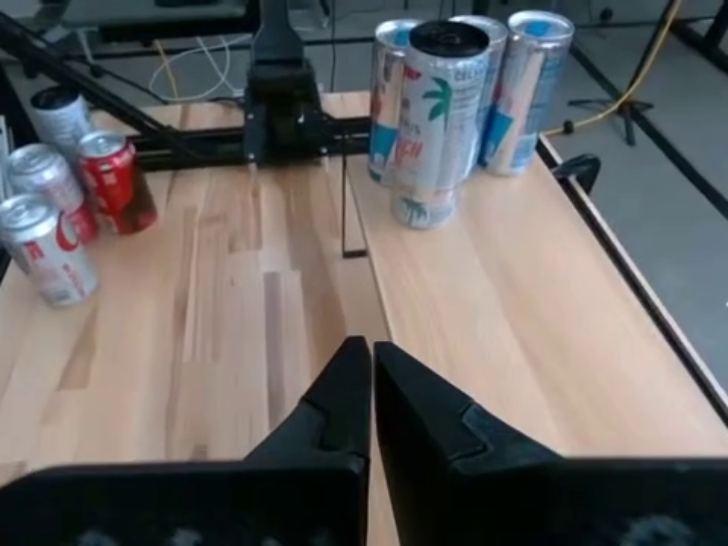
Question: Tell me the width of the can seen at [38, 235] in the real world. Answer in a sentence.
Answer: Side to side, the width of the can seen at [38, 235] is about 6.3 cm.

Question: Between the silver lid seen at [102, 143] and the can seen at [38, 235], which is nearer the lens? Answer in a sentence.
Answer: Of the can seen at [38, 235] and the silver lid seen at [102, 143], nearest the camera position is the can.

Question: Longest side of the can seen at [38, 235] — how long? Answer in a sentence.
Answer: The longest measurement of the can seen at [38, 235] is around 12.9 cm.

